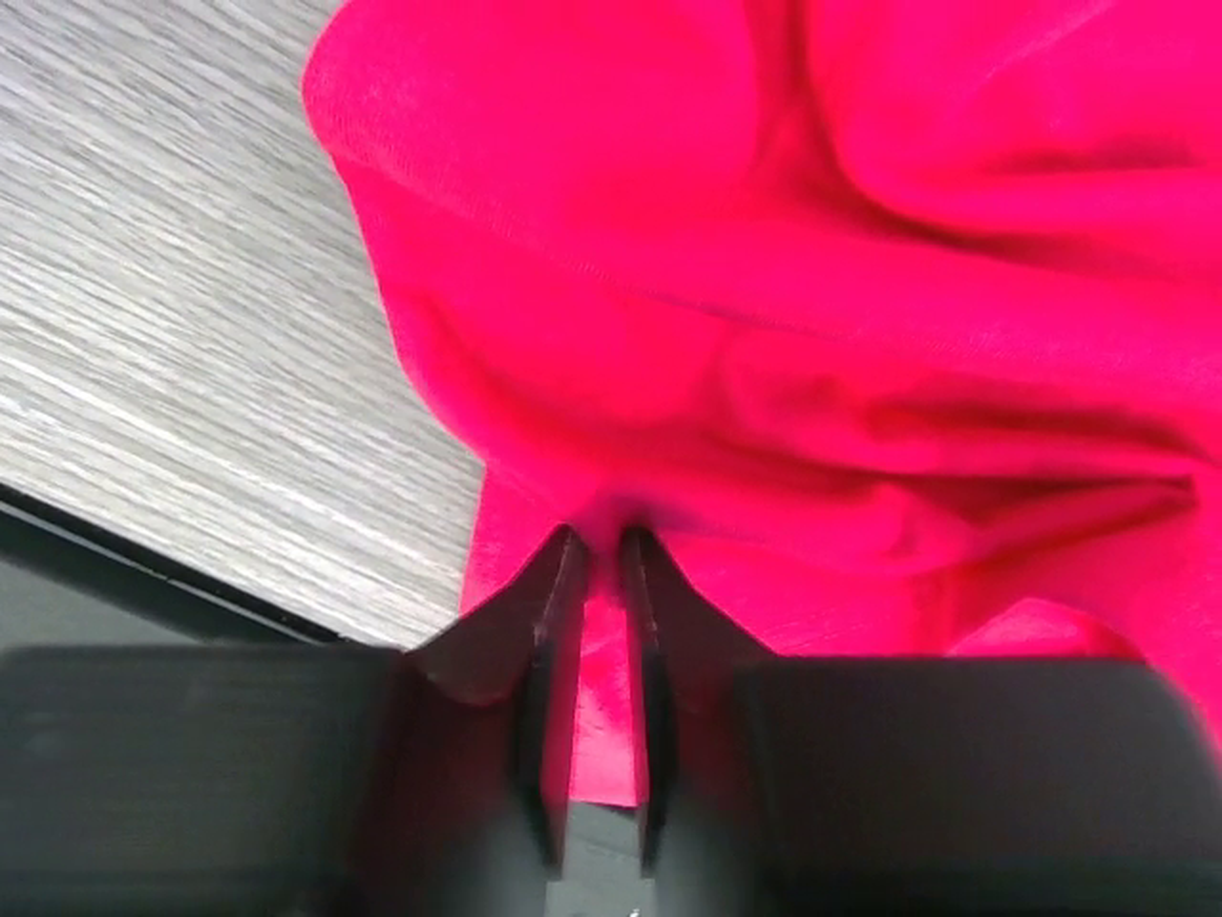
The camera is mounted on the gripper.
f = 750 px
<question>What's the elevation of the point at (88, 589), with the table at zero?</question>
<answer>0.0 inches</answer>
